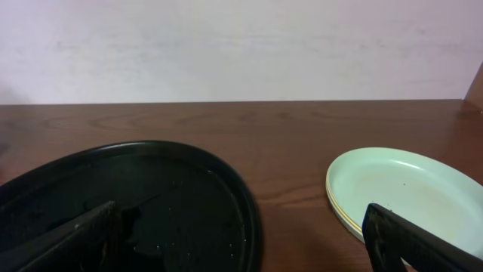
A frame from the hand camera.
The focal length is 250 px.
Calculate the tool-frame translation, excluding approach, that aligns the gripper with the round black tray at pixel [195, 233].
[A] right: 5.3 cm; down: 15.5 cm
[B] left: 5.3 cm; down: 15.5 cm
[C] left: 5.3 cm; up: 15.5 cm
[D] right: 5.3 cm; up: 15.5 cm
[B] left: 5.3 cm; down: 15.5 cm
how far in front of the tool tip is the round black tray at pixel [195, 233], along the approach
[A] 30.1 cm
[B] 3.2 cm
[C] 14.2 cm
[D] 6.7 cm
[C] 14.2 cm
